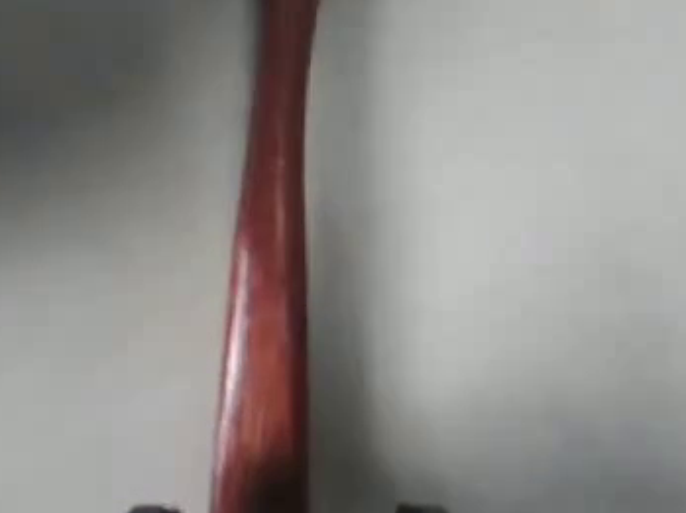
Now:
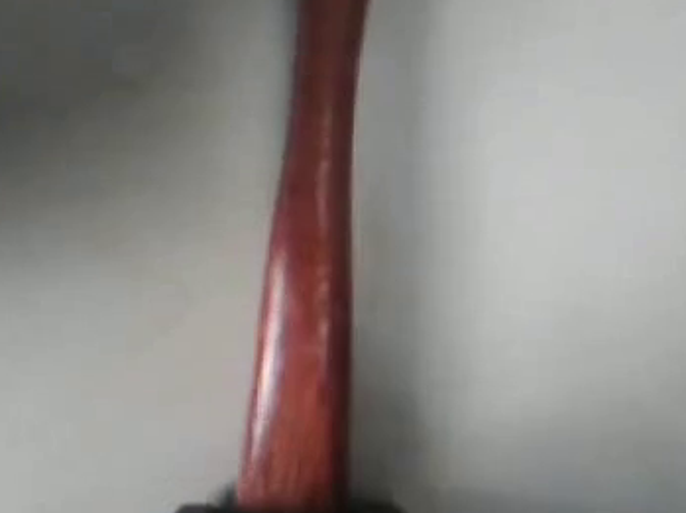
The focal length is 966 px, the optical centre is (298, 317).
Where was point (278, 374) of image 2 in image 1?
[240, 341]
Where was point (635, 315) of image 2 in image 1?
[554, 293]
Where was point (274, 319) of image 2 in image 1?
[241, 289]
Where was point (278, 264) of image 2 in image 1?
[243, 242]
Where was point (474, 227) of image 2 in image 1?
[412, 217]
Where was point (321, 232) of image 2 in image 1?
[277, 219]
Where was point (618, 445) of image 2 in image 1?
[541, 408]
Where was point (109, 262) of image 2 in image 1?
[95, 248]
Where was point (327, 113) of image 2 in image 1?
[281, 117]
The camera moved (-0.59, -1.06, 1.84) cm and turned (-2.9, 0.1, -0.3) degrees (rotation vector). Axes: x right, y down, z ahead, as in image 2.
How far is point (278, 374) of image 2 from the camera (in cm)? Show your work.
In image 1: (240, 341)
Lens distortion: small
With the camera's turn undone = (240, 341) rotated by (2.9, -0.1, 0.3) degrees = (238, 292)
Disparity in y = 292 - 374 = -82 px
Pixels from centre = 292 - 317 = -25 px
Depth = (focal length * move down - pixels from centre * move ahead) / disparity = (966 * (-1.06) - (-25) * 1.84) / (-82) = (-1023.96 - (-46)) / (-82) = -977.96 / (-82) = 11.9 cm
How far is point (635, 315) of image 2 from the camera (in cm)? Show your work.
In image 1: (554, 293)
Lens distortion: small
With the camera's turn undone = (554, 293) rotated by (2.9, -0.1, 0.3) degrees = (553, 245)
Disparity in x = 553 - 635 = -82 px
Pixels from centre = 553 - 298 = 255 px
Depth = (focal length * move right - pixels from centre * move ahead) / disparity = (966 * (-0.59) - 255 * 1.84) / (-82) = (-569.94 - 469.2) / (-82) = -1039.14 / (-82) = 12.7 cm
